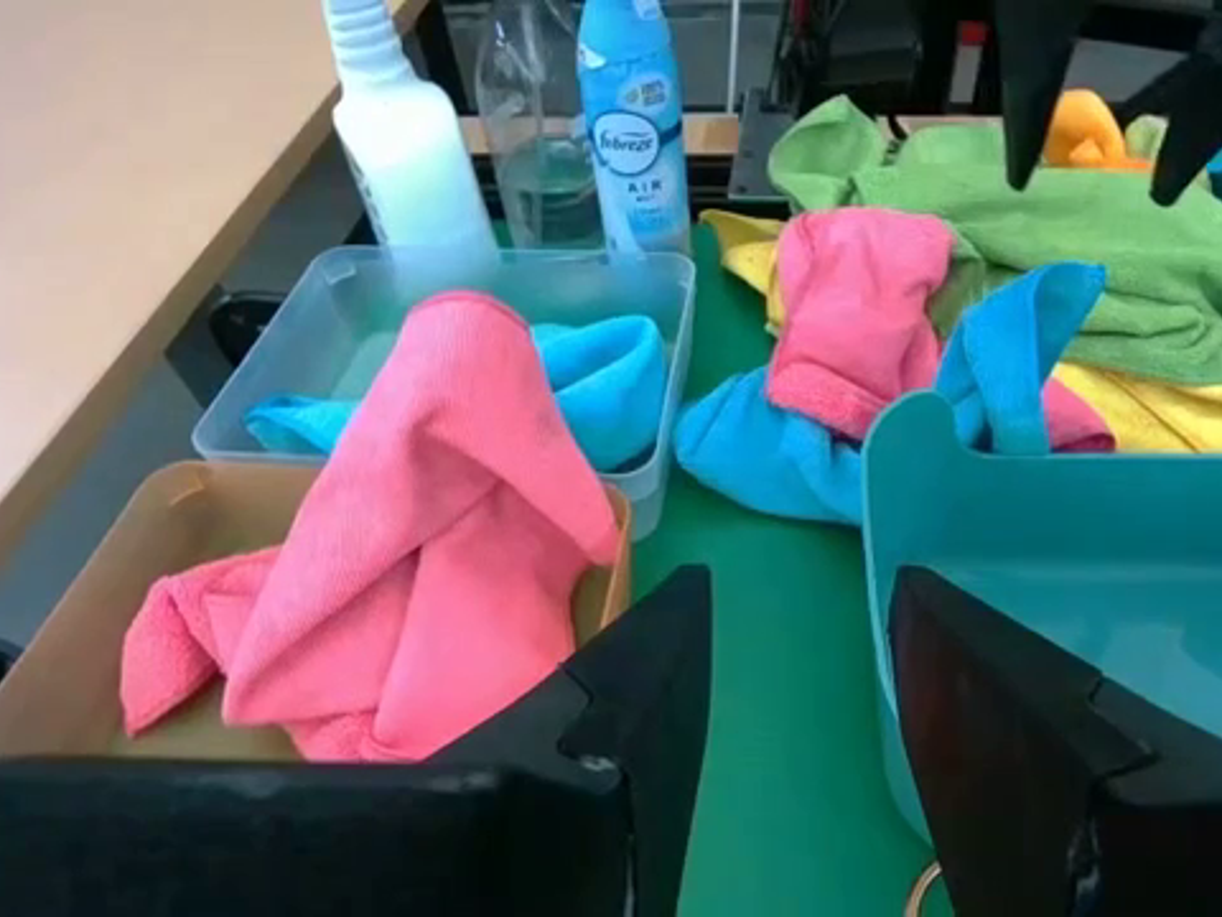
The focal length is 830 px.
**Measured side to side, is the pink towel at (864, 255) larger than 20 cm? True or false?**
false

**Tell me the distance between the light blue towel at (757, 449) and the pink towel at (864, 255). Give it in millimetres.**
~120 mm

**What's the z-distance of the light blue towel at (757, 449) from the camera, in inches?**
~18.0 in

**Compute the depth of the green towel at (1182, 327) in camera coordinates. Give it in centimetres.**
~44.9 cm

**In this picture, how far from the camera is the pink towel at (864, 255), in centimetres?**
~44.8 cm

